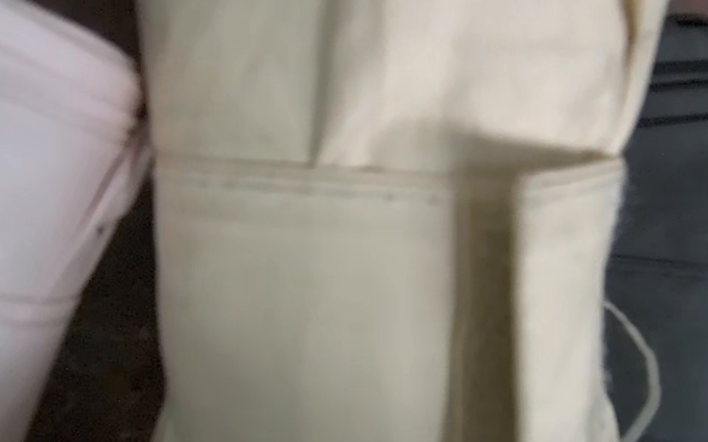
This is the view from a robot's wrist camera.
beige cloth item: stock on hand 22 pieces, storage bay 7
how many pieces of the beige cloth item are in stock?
22 pieces
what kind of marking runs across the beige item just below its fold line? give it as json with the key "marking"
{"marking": "line of stitching"}
From where this photo was taken, how far away is the spot at pixel [380, 251] in cm? Tell me briefly.
That's 5.4 centimeters.
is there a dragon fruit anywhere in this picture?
no, there isn't one
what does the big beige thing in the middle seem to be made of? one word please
fabric
